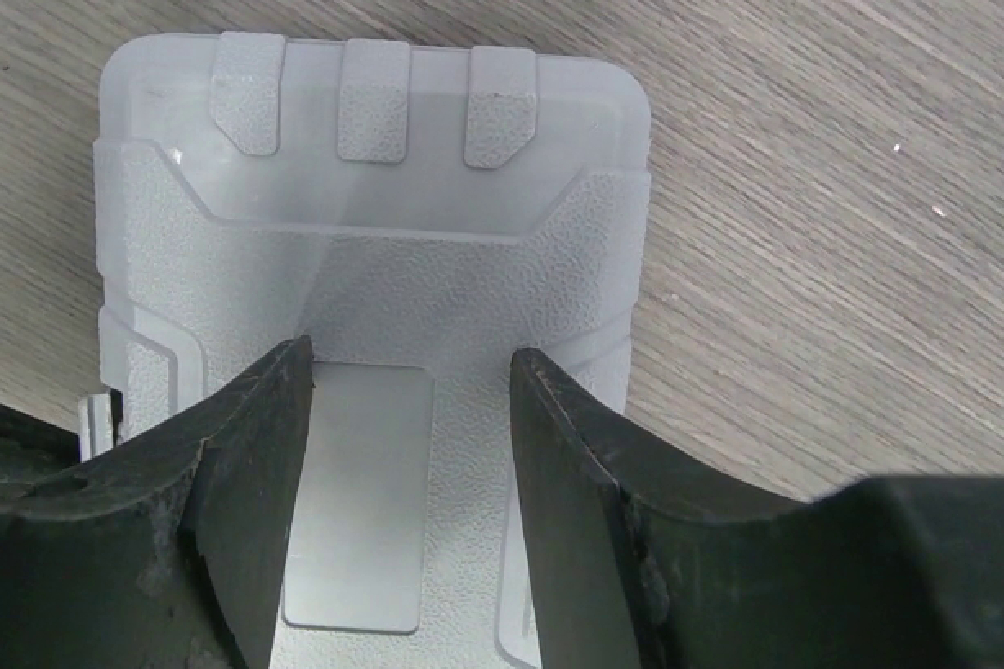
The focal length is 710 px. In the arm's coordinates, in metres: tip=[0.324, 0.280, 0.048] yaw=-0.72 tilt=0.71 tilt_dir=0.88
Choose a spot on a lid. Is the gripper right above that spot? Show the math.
Lid: at (378, 229)
Going straight down, the gripper lands at: (404, 358)
Offset right in the image ≈ -0.005 m
Offset up in the image ≈ 0.027 m
Image right, in the arm's axes = (cos(yaw), sin(yaw)) = (cos(-0.72), sin(-0.72)) = (0.752, -0.659)
Image up, in the arm's axes = (-sin(yaw), cos(yaw)) = (0.659, 0.752)
Move = offset right × image right + offset up × image up = -0.005 × (0.752, -0.659) + 0.027 × (0.659, 0.752) = (0.014, 0.024) m
Goal = tip + move = (0.324, 0.280) + (0.014, 0.024) = (0.338, 0.304) m
Distance to move = √(0.014² + 0.024²) = 0.028 m
Lined up (within 0.02 m)? 0.028 ≥ 0.02, so no
